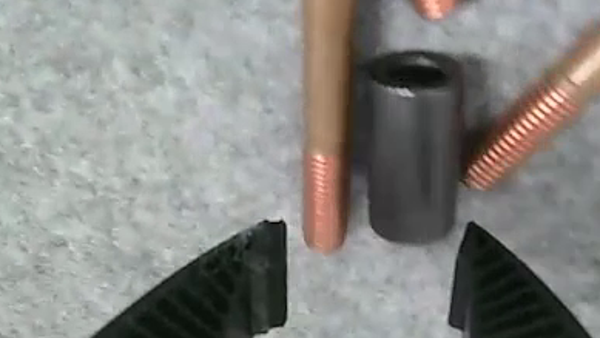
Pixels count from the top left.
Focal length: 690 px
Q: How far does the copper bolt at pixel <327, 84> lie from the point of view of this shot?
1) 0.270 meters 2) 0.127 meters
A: 2)
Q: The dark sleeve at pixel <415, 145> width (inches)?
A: 0.7 inches
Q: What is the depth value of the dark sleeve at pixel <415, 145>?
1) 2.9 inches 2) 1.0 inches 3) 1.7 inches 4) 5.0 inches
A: 4)
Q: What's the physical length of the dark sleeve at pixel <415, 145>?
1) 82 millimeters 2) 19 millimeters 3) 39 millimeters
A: 3)
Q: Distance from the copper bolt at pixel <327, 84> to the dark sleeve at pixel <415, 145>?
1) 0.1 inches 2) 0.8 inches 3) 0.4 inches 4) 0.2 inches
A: 2)
